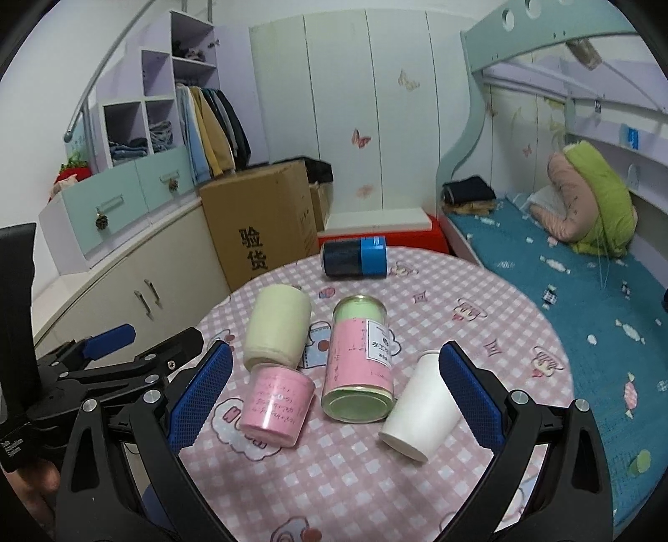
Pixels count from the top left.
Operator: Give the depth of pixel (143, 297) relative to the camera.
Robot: 72.8 centimetres.
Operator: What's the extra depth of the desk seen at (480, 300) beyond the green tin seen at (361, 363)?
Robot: 13.6 centimetres.
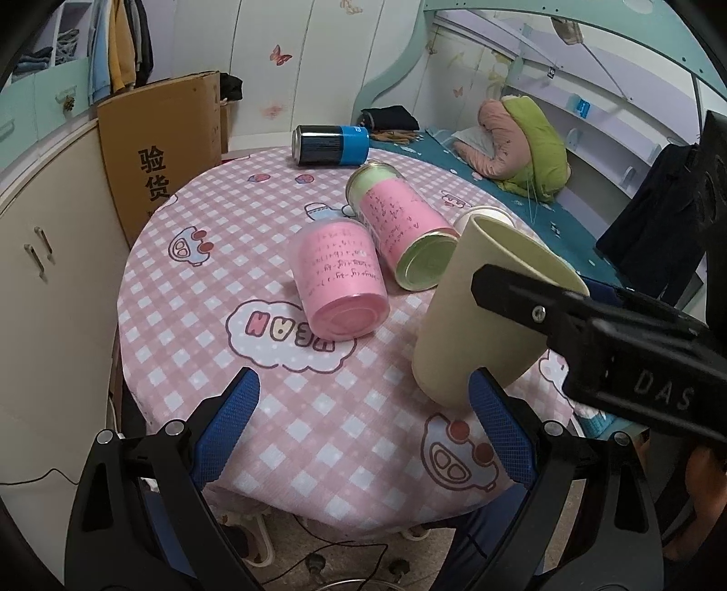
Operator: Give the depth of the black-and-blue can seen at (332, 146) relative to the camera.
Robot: 37.1 centimetres.
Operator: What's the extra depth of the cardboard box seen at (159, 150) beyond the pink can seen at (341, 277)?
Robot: 50.9 centimetres.
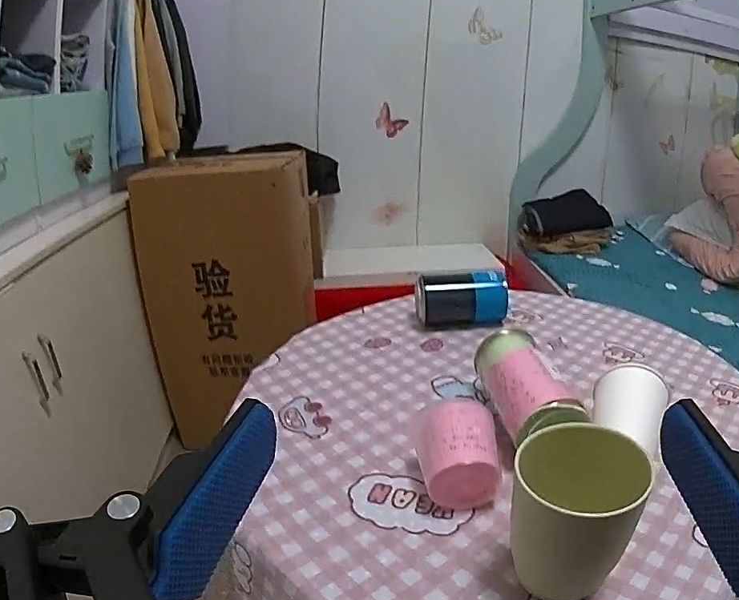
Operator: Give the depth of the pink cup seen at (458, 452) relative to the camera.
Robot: 33.4 centimetres.
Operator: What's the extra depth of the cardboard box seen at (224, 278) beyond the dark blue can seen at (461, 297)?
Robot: 62.4 centimetres.
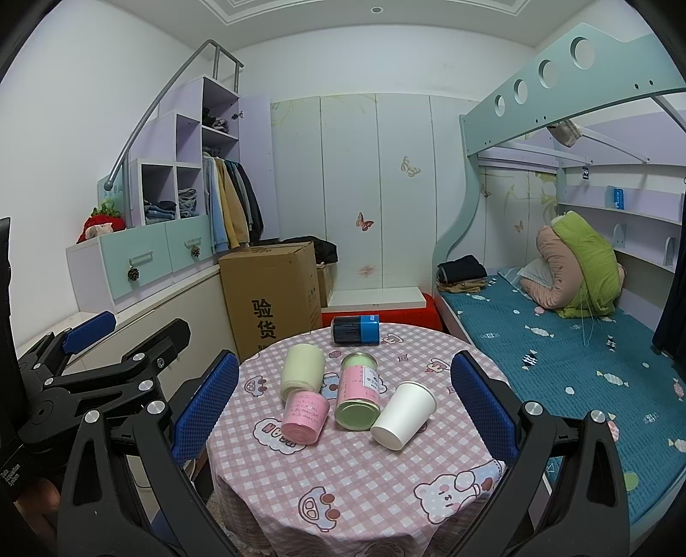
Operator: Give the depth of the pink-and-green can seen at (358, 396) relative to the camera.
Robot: 35.1 centimetres.
